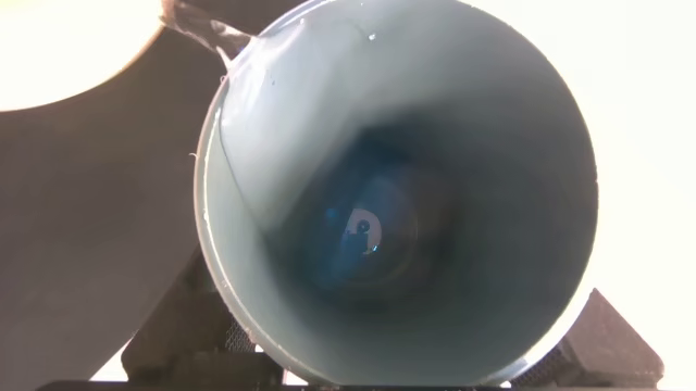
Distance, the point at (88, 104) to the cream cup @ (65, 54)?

1.2 in

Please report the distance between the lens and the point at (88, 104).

8.1 in

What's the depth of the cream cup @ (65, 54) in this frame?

7.2 in

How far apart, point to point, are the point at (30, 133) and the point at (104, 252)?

4.4 in

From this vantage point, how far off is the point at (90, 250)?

10.1 in

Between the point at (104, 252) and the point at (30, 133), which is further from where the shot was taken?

the point at (104, 252)

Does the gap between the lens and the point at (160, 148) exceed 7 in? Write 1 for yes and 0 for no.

1

